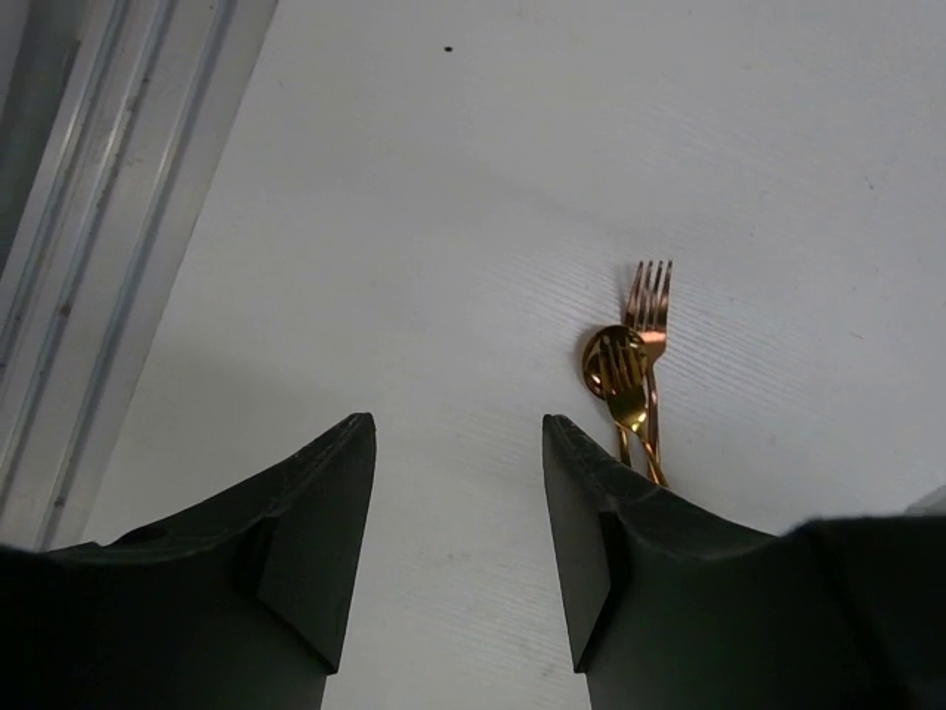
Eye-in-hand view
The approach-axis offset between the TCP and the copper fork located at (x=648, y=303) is 16 centimetres.
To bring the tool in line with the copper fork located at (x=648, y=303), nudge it right.
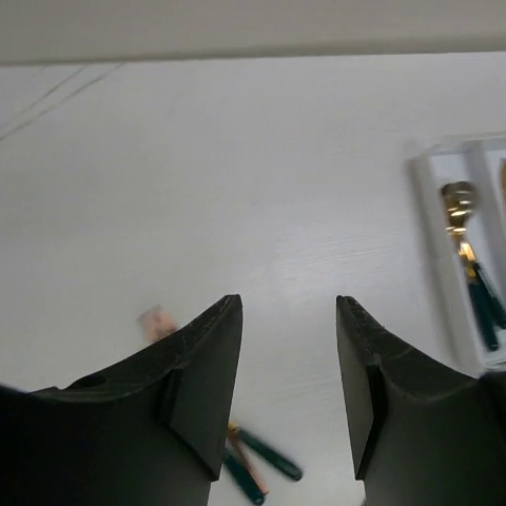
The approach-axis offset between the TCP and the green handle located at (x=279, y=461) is 2 centimetres.
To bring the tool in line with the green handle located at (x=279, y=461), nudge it left.
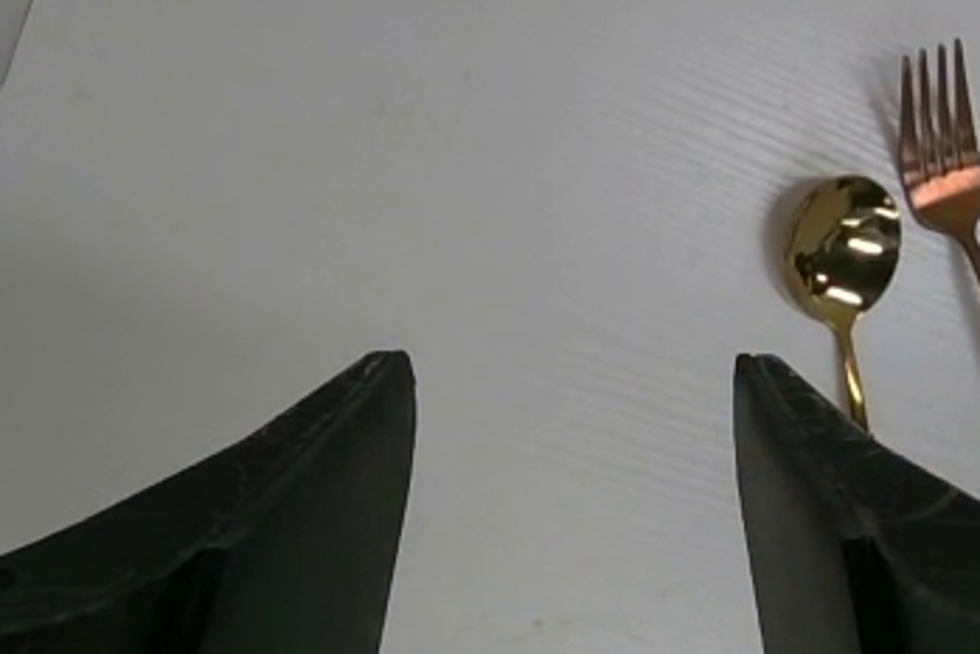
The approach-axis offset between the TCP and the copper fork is 16 centimetres.
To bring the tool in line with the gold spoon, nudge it right.
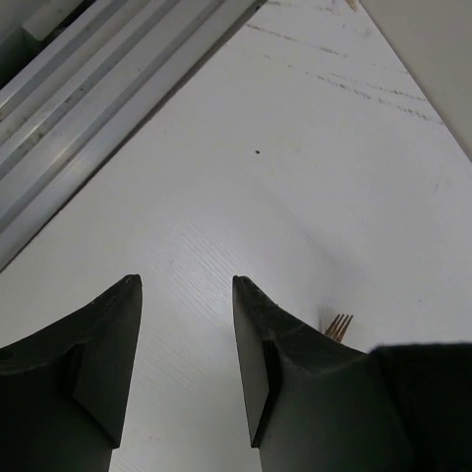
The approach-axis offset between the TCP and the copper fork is 11 centimetres.
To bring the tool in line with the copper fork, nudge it right.
